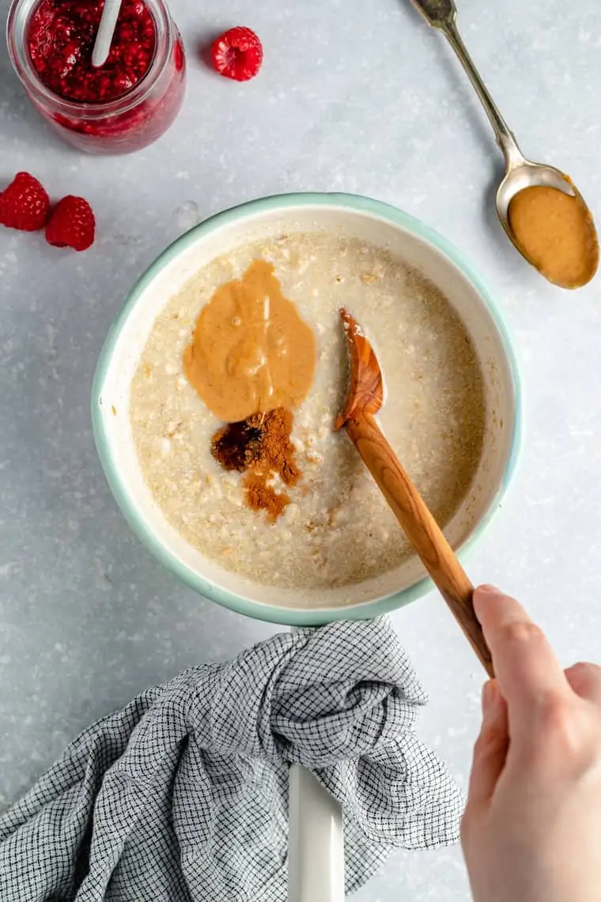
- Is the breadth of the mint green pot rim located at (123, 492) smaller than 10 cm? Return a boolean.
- false
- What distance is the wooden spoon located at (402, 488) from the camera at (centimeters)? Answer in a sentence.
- Measured from the camera, the wooden spoon located at (402, 488) is 55.7 cm away.
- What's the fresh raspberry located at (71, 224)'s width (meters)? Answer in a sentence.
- The fresh raspberry located at (71, 224) measures 0.021 m across.
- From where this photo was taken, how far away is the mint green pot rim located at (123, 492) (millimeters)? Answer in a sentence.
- From where the picture was taken, the mint green pot rim located at (123, 492) is about 578 mm away.
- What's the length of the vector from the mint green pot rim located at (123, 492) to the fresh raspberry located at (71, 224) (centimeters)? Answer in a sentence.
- The fresh raspberry located at (71, 224) lies at a distance from the mint green pot rim located at (123, 492) of about 12.8 cm.
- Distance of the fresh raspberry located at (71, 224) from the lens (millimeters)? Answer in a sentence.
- Relative to the camera, the fresh raspberry located at (71, 224) sits at a depth of 617 mm.
